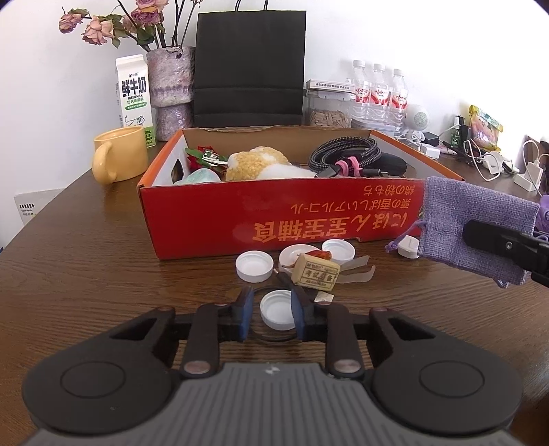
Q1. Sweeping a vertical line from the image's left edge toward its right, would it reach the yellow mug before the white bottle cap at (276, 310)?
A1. yes

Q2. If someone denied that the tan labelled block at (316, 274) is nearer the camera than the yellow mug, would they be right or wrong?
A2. wrong

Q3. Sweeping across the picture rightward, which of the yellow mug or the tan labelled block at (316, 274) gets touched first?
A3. the yellow mug

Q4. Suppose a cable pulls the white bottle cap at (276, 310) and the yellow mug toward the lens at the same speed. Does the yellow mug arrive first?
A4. no

